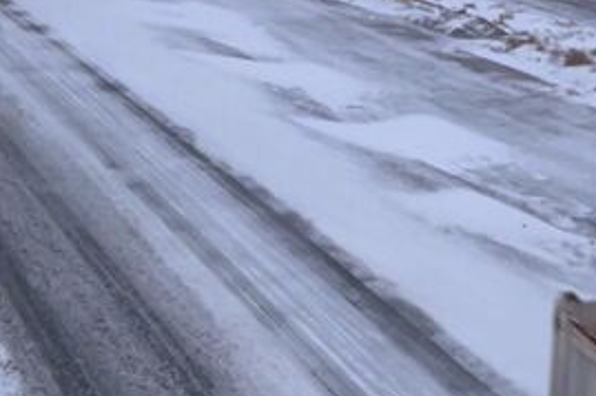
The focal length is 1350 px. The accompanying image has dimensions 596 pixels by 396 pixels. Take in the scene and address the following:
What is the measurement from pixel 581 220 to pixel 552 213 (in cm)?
38

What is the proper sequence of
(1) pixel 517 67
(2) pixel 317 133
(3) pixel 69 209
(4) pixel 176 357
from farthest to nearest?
(1) pixel 517 67
(2) pixel 317 133
(3) pixel 69 209
(4) pixel 176 357

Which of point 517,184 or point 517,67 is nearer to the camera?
point 517,184

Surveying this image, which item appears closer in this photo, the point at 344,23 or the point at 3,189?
the point at 3,189

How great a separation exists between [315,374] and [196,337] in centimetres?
138

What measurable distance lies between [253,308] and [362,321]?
43.4 inches

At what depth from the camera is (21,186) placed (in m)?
17.1

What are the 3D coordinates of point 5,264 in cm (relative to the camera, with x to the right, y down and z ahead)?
(-314, 71, 1447)

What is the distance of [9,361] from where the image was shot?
12104mm

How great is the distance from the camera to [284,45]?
1027 inches

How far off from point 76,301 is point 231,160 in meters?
5.25

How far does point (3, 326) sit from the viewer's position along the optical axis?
1286cm

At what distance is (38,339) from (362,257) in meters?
3.88

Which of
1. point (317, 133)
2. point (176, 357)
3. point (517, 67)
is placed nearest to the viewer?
point (176, 357)

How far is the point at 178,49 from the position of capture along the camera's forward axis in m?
25.3

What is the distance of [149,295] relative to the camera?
13.7 meters

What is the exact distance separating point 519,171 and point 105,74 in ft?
27.6

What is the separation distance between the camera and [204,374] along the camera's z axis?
1200 centimetres

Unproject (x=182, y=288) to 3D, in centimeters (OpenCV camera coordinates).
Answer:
(-118, 93, 1388)

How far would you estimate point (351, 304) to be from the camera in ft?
44.4

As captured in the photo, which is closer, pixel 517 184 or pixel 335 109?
pixel 517 184

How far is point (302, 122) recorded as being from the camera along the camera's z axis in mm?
20379

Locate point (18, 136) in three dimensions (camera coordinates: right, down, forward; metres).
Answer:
(-4.04, -0.90, 19.47)
